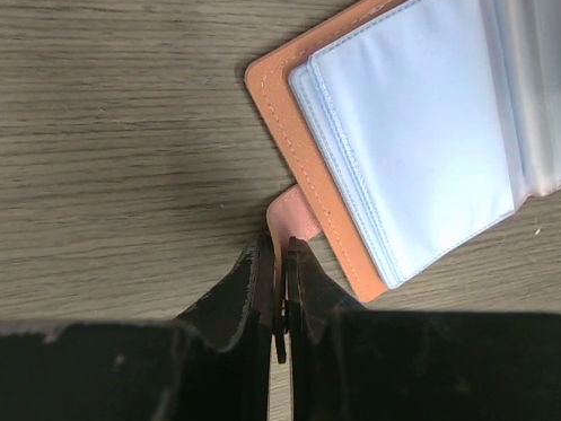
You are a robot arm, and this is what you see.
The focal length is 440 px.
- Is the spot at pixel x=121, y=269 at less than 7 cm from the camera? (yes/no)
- no
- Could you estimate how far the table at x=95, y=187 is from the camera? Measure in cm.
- 12.6 cm
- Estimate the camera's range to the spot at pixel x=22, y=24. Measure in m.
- 0.103 m
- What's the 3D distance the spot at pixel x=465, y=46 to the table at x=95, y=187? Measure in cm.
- 12.0 cm
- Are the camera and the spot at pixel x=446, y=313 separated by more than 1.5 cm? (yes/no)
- yes
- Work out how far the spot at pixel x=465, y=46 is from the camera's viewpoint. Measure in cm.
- 13.7 cm
